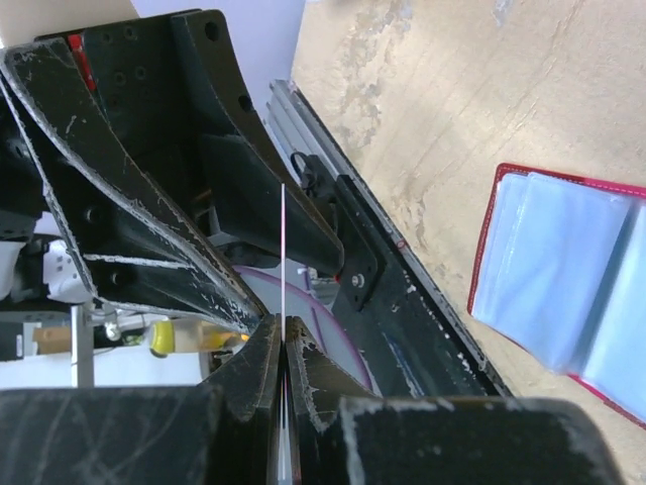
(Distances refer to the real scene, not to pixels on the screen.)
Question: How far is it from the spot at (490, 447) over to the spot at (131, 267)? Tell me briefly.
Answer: About 17 cm.

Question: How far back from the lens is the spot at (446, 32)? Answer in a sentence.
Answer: The camera is 32 cm from the spot at (446, 32).

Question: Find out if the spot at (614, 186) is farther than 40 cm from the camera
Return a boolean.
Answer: false

